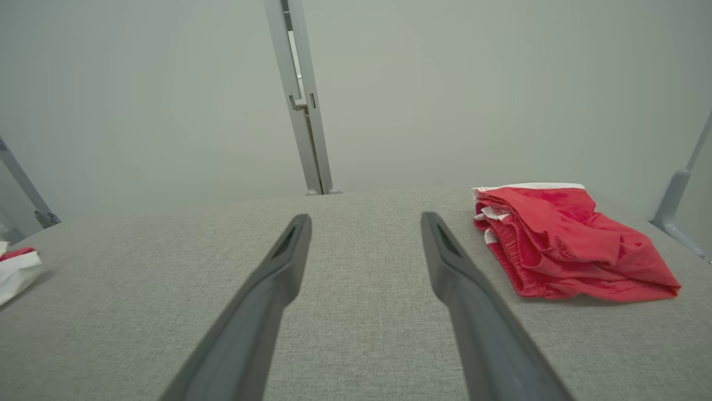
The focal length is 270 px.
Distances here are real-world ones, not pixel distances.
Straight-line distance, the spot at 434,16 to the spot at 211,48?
~51.7 centimetres
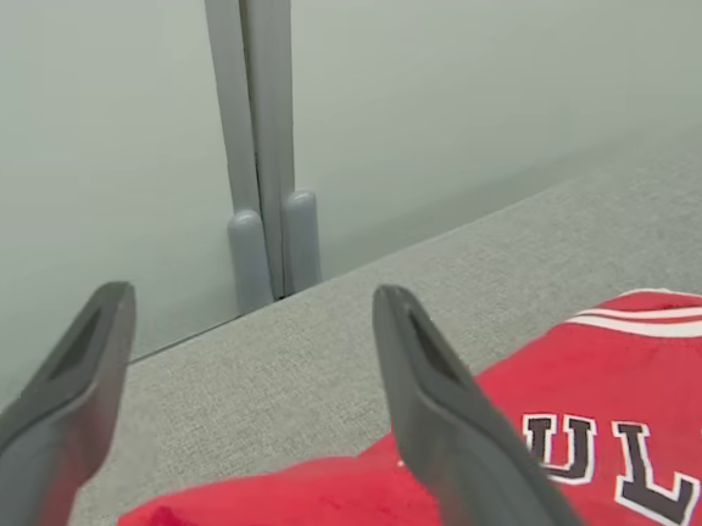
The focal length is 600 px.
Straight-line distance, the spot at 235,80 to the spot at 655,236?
~35.0 centimetres
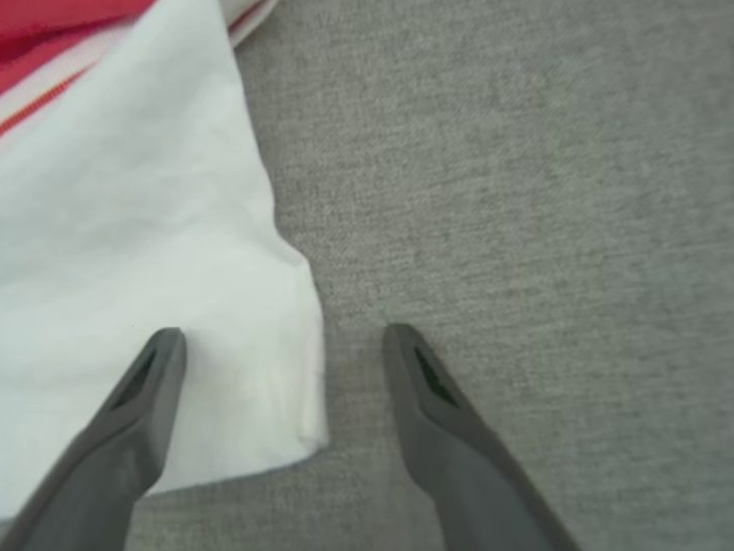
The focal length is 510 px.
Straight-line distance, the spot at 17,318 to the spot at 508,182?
~10.5 centimetres
